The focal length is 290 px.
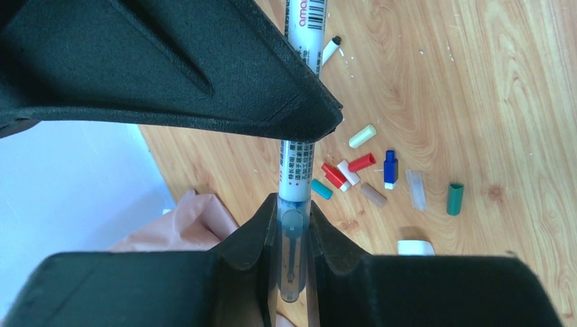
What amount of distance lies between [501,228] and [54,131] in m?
0.71

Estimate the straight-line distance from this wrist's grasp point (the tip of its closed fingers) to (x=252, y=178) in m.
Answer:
0.31

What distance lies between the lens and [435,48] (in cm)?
25.1

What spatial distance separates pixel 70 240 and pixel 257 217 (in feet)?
1.96

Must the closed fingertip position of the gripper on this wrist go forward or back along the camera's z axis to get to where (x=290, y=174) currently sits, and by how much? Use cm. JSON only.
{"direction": "back", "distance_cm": 5.3}

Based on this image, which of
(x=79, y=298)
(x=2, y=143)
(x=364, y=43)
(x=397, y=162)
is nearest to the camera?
(x=79, y=298)

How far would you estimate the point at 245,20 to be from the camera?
73mm

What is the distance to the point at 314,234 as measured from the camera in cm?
9.5

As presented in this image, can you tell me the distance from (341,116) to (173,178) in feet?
1.94

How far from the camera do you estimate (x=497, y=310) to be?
0.100ft

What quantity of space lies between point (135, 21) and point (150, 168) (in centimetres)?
64.8

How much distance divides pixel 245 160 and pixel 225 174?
6.6 centimetres

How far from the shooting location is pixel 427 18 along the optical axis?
0.25 meters

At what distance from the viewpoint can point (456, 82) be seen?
9.86 inches

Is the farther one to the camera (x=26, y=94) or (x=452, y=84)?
(x=452, y=84)

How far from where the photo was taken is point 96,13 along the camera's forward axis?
70 millimetres

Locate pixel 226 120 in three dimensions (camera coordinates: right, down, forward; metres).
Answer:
(-0.019, -0.013, 0.083)

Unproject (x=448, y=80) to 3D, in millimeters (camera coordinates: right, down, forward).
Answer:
(135, -75, 254)

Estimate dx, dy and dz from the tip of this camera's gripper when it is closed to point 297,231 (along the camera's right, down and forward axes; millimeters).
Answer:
(2, 4, -48)

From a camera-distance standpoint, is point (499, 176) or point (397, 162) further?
point (397, 162)

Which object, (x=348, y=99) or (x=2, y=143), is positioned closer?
(x=348, y=99)

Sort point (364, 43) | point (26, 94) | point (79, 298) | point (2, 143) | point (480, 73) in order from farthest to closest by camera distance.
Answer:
point (2, 143) → point (364, 43) → point (480, 73) → point (26, 94) → point (79, 298)

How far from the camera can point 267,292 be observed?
78mm

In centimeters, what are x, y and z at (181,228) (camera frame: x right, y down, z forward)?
(-17.7, 9.8, 46.1)

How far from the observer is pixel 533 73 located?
0.718 feet

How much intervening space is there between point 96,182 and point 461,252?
0.63 metres

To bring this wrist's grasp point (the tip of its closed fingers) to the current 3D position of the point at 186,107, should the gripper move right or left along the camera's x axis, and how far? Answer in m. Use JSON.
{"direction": "left", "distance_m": 0.029}
